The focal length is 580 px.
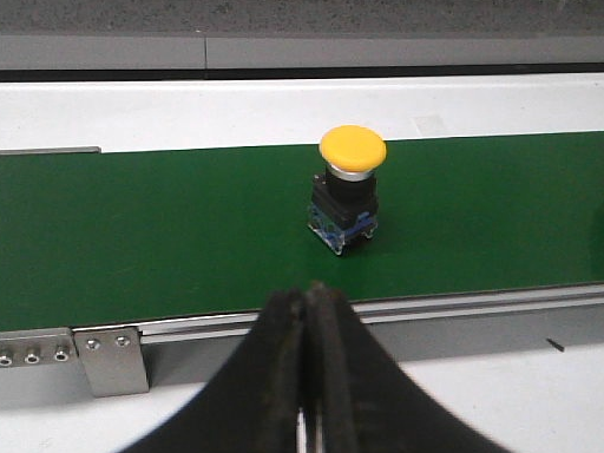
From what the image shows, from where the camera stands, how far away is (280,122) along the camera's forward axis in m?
0.579

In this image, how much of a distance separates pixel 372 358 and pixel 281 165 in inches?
13.78

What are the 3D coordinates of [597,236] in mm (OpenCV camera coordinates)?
(200, 7, 397)

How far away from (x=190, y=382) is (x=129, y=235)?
0.336 feet

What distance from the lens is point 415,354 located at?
0.406m

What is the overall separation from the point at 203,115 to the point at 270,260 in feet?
0.869

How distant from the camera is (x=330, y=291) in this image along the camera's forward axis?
0.112 m

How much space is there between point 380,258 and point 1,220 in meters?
0.239

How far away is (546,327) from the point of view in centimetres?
42.9

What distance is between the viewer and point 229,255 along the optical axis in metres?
0.362

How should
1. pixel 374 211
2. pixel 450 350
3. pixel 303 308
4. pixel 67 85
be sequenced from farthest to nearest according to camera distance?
1. pixel 67 85
2. pixel 450 350
3. pixel 374 211
4. pixel 303 308

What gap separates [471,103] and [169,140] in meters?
0.325

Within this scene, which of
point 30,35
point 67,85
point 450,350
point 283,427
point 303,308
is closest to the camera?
point 283,427

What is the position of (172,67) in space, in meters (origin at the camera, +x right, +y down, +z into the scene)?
(-0.135, -0.166, 0.604)

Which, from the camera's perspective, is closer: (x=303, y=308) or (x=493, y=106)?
(x=303, y=308)

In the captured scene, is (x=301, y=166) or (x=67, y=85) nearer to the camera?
(x=301, y=166)

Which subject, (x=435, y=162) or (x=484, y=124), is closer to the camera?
(x=435, y=162)

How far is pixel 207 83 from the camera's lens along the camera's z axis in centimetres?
61.5

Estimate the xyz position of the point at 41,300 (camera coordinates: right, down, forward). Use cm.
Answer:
(-14.5, 4.1, 32.9)

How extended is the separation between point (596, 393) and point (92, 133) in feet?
1.513

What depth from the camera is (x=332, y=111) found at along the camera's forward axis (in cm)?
59.9

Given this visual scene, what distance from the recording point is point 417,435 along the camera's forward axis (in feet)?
0.211

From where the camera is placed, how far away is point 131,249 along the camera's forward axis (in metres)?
0.360
